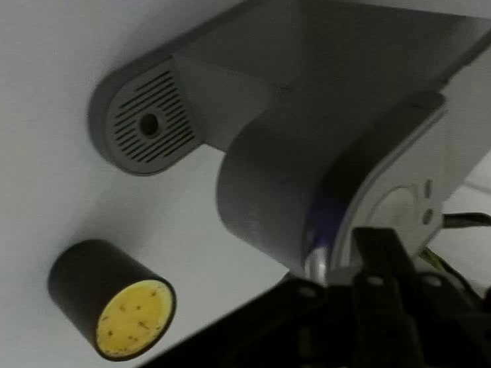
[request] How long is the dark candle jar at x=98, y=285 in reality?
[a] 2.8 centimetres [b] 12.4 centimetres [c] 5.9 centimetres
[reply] b
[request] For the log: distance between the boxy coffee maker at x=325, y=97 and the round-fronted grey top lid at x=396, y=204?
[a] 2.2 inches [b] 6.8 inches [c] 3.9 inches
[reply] c
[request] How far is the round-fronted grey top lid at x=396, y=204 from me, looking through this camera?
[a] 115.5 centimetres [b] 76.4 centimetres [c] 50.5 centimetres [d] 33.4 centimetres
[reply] d
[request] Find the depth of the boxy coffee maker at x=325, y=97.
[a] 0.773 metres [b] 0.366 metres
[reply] b
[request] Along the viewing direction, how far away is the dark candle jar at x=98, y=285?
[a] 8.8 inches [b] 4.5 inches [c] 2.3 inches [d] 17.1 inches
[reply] d
